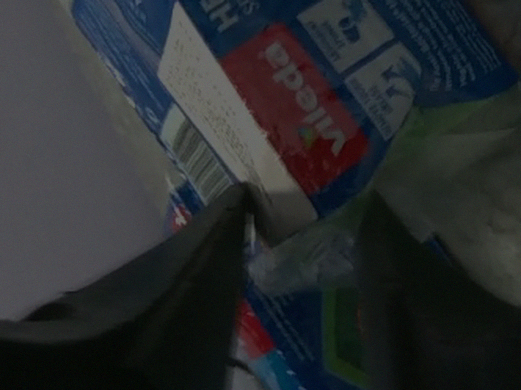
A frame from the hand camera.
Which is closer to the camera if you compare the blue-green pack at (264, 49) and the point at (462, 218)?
the blue-green pack at (264, 49)
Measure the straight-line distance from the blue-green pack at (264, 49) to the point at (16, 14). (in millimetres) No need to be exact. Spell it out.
five hundred sixty-five millimetres
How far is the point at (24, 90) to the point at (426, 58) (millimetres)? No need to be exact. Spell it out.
five hundred seventy-three millimetres
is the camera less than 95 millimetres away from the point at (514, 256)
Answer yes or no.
no
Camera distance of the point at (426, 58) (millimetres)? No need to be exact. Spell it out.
one hundred twenty-four millimetres
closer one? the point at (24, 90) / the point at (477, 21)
the point at (477, 21)
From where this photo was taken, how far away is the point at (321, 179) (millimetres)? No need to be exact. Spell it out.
one hundred eighteen millimetres
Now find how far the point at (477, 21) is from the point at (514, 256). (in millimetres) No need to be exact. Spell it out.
seventy-four millimetres
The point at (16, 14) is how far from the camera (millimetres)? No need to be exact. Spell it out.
six hundred nine millimetres
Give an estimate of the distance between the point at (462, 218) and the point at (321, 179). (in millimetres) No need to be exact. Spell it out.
eighty-four millimetres
